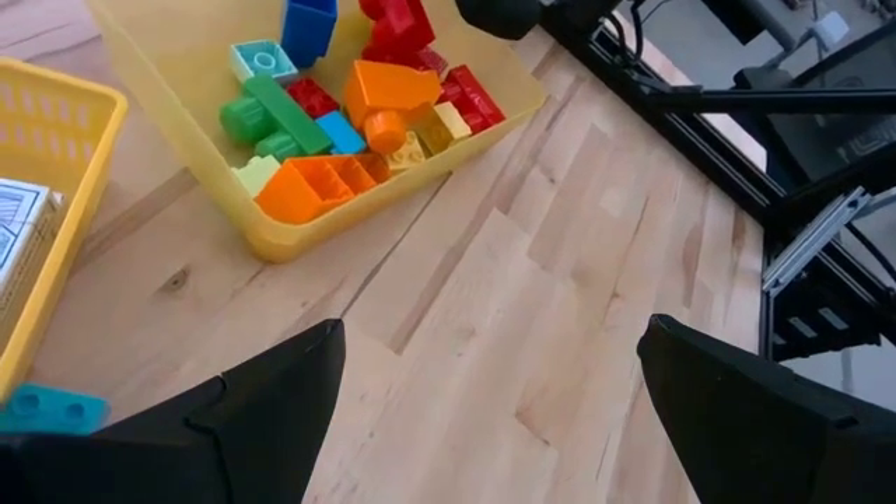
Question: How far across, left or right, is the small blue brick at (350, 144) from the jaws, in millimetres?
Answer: Left 77 millimetres.

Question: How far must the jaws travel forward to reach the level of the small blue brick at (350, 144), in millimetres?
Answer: 204 millimetres.

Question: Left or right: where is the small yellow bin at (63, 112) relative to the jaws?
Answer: Left.

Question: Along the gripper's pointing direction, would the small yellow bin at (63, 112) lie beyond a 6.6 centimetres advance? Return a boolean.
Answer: True

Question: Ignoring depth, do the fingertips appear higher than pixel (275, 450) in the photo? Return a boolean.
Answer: True.

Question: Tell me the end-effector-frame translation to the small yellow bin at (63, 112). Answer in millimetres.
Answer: Left 199 millimetres, up 46 millimetres, forward 131 millimetres.

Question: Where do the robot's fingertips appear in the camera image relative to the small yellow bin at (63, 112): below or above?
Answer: Below.

